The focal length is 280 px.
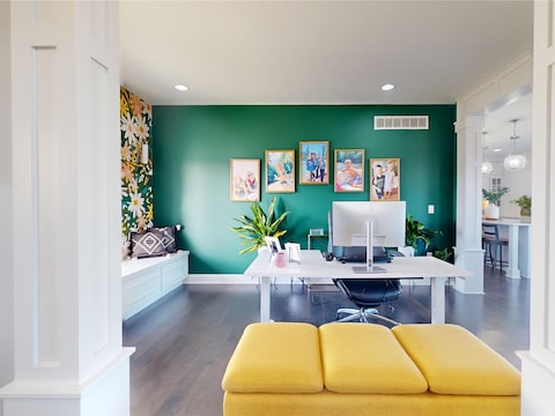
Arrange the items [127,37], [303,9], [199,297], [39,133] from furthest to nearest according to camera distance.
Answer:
[199,297]
[127,37]
[303,9]
[39,133]

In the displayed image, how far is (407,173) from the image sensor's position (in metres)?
4.27

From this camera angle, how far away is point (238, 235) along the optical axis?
179 inches

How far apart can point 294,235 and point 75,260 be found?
147 inches

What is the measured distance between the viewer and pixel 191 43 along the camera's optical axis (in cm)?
275

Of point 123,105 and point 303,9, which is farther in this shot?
point 123,105

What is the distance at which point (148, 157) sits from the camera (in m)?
4.50

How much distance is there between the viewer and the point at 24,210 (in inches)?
33.8

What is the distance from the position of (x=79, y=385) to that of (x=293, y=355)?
2.60 ft

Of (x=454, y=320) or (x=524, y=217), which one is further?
(x=524, y=217)

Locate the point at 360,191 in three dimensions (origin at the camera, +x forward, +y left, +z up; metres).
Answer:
(4.32, -1.33, 0.26)

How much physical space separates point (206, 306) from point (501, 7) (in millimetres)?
4117

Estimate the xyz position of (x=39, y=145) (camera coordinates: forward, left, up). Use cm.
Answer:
(86, 67, 18)

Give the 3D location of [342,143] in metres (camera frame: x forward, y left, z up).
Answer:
(4.34, -1.05, 1.01)

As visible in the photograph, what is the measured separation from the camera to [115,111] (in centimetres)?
101

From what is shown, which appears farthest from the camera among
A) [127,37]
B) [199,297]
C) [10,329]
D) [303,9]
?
[199,297]

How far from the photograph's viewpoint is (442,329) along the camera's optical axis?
4.92ft

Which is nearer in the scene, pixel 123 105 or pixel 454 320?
pixel 454 320

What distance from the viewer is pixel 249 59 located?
3009mm

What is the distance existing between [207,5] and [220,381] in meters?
2.80

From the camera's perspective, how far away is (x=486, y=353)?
124cm

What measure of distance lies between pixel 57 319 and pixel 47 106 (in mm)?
607

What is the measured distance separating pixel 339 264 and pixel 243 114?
118 inches
